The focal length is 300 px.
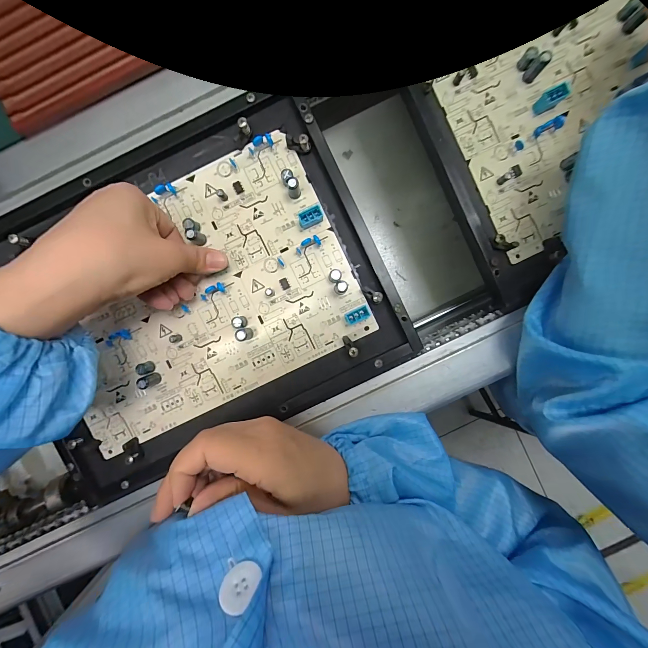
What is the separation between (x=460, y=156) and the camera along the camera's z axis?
0.836 feet

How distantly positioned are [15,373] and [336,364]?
20.4cm

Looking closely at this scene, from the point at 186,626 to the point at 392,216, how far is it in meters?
0.376

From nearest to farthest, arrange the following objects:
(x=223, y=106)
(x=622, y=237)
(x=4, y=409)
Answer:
(x=4, y=409)
(x=622, y=237)
(x=223, y=106)

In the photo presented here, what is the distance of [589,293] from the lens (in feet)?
0.649

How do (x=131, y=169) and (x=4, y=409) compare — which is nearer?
(x=4, y=409)

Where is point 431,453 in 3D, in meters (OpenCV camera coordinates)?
(0.086, 0.103, 0.241)

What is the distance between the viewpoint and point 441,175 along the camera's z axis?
25.7cm

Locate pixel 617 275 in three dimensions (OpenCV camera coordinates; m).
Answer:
(0.183, -0.030, 0.189)

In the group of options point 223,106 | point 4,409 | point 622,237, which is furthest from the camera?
point 223,106

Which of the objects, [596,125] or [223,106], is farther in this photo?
[223,106]

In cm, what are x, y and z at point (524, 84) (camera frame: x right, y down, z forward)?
(16.6, -19.9, 25.1)

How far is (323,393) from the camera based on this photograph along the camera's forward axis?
26.8 centimetres

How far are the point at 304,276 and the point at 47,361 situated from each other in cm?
17.7

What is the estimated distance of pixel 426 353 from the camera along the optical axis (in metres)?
0.268

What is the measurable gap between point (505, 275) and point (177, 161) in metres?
0.298

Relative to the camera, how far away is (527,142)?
25.4cm

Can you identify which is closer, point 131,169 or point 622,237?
point 622,237

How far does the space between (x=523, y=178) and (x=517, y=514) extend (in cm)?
29.1

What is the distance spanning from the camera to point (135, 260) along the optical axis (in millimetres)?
181

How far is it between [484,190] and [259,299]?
213mm

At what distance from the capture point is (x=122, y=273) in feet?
0.579

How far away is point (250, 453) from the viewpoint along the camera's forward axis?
18.4cm
